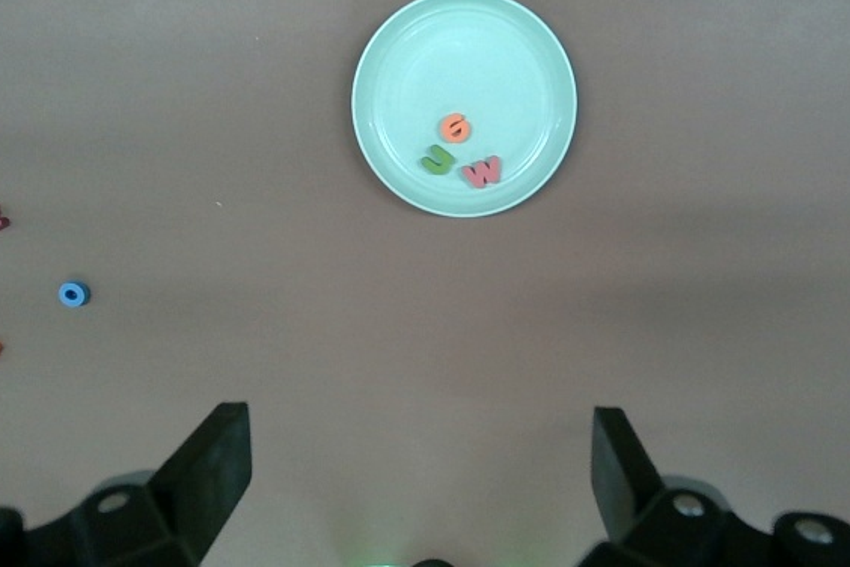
Query: Which direction, left or right, aligns the end effector with the blue plate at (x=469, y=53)?
A. right
B. left
Result: A.
Query: Would moving the gripper 20 centimeters in its pointing direction leave it still before the blue plate?
A. No
B. Yes
Result: B.
